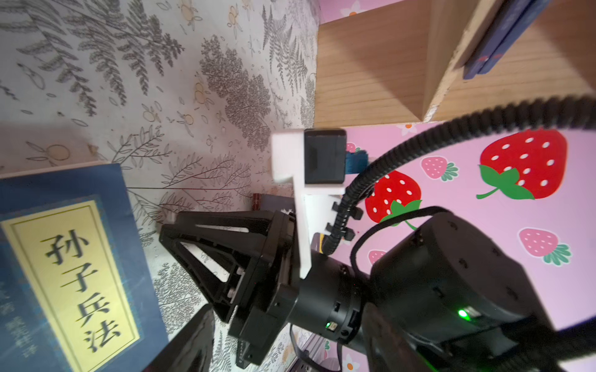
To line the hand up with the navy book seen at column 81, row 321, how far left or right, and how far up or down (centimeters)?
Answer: left: 12.3, down: 3.0
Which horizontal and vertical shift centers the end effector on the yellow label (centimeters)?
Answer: left: 12.5, up: 1.7
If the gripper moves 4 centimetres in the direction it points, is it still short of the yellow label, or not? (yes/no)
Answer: No
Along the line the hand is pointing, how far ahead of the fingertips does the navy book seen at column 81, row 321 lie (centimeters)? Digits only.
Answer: 1.5
